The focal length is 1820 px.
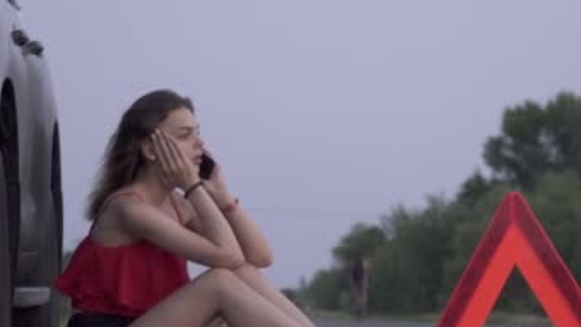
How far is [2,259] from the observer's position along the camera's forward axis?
19.6ft

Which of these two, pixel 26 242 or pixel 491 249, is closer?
pixel 491 249

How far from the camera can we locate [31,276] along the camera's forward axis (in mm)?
7576

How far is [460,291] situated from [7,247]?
60.6 inches

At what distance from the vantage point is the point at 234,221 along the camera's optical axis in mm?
7881

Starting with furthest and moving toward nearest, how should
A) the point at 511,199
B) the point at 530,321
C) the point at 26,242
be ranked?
the point at 530,321 → the point at 26,242 → the point at 511,199

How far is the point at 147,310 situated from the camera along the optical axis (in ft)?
24.4

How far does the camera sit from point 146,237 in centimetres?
740

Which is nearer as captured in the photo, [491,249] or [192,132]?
[491,249]

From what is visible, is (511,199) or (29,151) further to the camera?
(29,151)

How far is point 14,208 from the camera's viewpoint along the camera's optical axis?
21.9 ft

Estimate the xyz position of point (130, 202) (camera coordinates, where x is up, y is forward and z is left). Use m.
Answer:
(-0.16, 7.39, 0.65)

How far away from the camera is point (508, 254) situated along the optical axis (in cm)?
584

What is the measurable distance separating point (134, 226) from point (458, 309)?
1.91 m

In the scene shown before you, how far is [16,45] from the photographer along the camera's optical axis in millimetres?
7034

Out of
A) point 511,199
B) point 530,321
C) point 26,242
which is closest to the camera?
point 511,199

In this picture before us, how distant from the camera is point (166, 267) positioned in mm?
7581

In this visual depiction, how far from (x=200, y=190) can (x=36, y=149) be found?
0.72 meters

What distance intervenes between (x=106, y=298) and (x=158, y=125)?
737 millimetres

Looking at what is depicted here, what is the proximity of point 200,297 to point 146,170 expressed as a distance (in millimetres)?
669

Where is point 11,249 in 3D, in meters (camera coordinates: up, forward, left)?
(-0.30, 6.41, 0.98)

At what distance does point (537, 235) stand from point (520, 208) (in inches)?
4.1

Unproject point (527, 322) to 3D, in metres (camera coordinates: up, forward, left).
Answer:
(-2.54, 28.92, -3.78)
